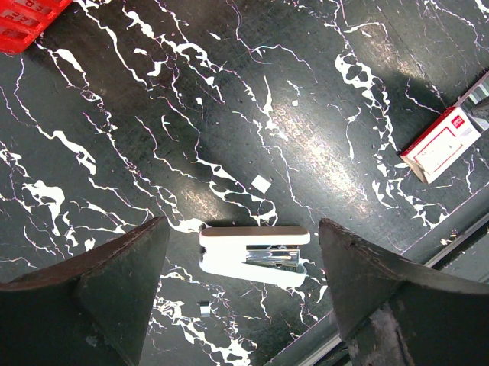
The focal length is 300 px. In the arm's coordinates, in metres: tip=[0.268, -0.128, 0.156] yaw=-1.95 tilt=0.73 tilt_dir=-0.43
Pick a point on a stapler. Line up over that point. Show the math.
Stapler: at (254, 253)
Where the gripper would land: (236, 184)
Error right in the picture ≈ 0.017 m
Error up in the picture ≈ -0.062 m
Picture right, in the arm's axes = (cos(yaw), sin(yaw)) = (cos(-1.95), sin(-1.95)) = (-0.370, -0.929)
Picture up, in the arm's axes = (-sin(yaw), cos(yaw)) = (0.929, -0.370)
Move = error right · picture right + error up · picture up = 0.017 · (-0.370, -0.929) + (-0.062) · (0.929, -0.370) = (-0.064, 0.007) m
New position = tip + move = (0.268, -0.128) + (-0.064, 0.007) = (0.204, -0.121) m
Distance to move = √((-0.064)² + 0.007²) = 0.064 m
Already lined up (within 0.02 m)? 0.064 ≥ 0.02, so no
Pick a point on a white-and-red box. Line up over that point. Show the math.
White-and-red box: at (452, 133)
Where the gripper would land: (236, 184)
Error right in the picture ≈ 0.207 m
Error up in the picture ≈ 0.055 m
Picture right, in the arm's axes = (cos(yaw), sin(yaw)) = (cos(-1.95), sin(-1.95)) = (-0.370, -0.929)
Picture up, in the arm's axes = (-sin(yaw), cos(yaw)) = (0.929, -0.370)
Move = error right · picture right + error up · picture up = 0.207 · (-0.370, -0.929) + 0.055 · (0.929, -0.370) = (-0.025, -0.213) m
New position = tip + move = (0.268, -0.128) + (-0.025, -0.213) = (0.243, -0.341) m
Distance to move = √((-0.025)² + (-0.213)²) = 0.214 m
Already lined up (within 0.02 m)? 0.214 ≥ 0.02, so no
